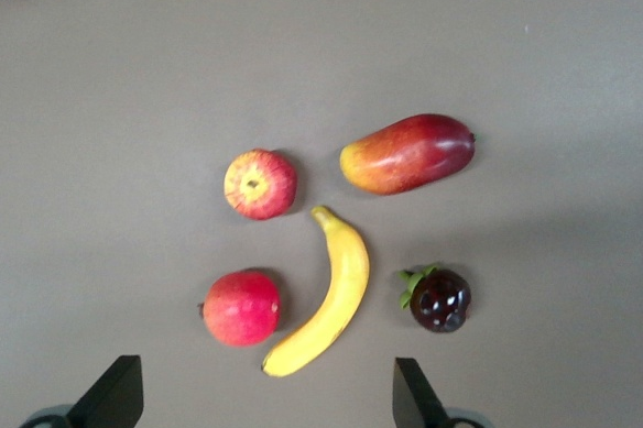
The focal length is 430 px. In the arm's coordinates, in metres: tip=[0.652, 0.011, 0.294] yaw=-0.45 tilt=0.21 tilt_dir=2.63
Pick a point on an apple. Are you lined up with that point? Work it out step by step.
Apple: at (260, 177)
Spot straight below the gripper: (341, 260)
Offset right in the picture ≈ -0.072 m
Offset up in the picture ≈ 0.083 m
Picture right, in the arm's axes = (cos(yaw), sin(yaw)) = (cos(-0.45), sin(-0.45)) = (0.900, -0.435)
Picture up, in the arm's axes = (-sin(yaw), cos(yaw)) = (0.435, 0.900)
Move = offset right × picture right + offset up × picture up = -0.072 × (0.900, -0.435) + 0.083 × (0.435, 0.900) = (-0.029, 0.106) m
Goal = tip + move = (0.652, 0.011) + (-0.029, 0.106) = (0.623, 0.117) m
Length of the move = √((-0.029)² + 0.106²) = 0.110 m
Lined up (within 0.02 m)? 0.110 ≥ 0.02, so no
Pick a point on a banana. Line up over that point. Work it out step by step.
Banana: at (316, 335)
Spot straight below the gripper: (341, 260)
Offset right in the picture ≈ -0.026 m
Offset up in the picture ≈ -0.077 m
Picture right, in the arm's axes = (cos(yaw), sin(yaw)) = (cos(-0.45), sin(-0.45)) = (0.900, -0.435)
Picture up, in the arm's axes = (-sin(yaw), cos(yaw)) = (0.435, 0.900)
Move = offset right × picture right + offset up × picture up = -0.026 × (0.900, -0.435) + (-0.077) × (0.435, 0.900) = (-0.057, -0.058) m
Goal = tip + move = (0.652, 0.011) + (-0.057, -0.058) = (0.595, -0.047) m
Length of the move = √((-0.057)² + (-0.058)²) = 0.081 m
Lined up already (within 0.02 m)? 0.081 ≥ 0.02, so no
